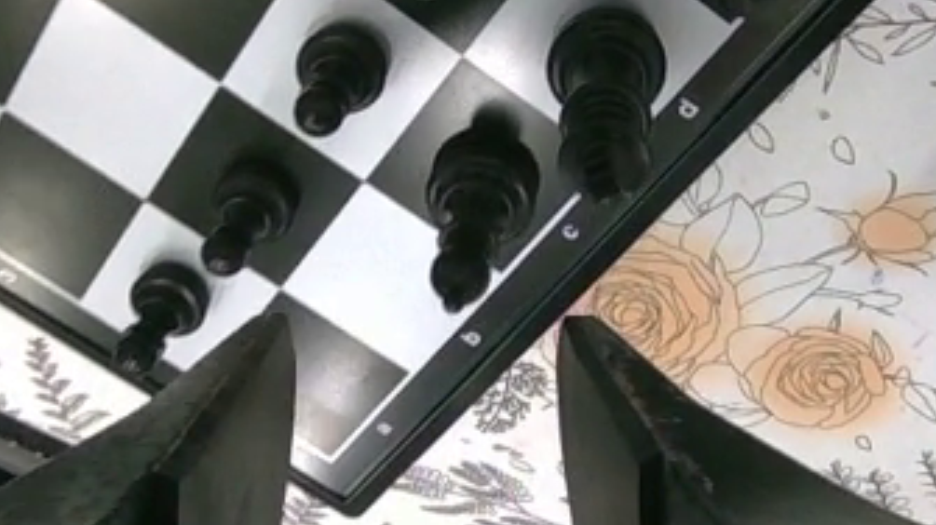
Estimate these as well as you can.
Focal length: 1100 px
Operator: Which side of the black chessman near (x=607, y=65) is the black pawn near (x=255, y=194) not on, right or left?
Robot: right
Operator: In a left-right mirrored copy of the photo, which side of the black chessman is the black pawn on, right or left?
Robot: right
